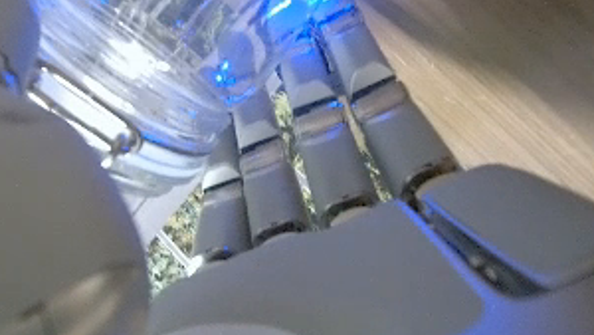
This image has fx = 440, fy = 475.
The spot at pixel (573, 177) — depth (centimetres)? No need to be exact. Approx. 14 cm
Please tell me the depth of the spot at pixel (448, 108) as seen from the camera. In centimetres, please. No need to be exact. Approx. 19 cm
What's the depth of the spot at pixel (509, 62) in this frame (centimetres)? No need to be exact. Approx. 12 cm
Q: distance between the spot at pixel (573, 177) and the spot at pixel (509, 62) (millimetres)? Approx. 48 mm
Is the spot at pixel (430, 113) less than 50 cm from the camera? Yes
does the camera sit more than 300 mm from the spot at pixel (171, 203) Yes
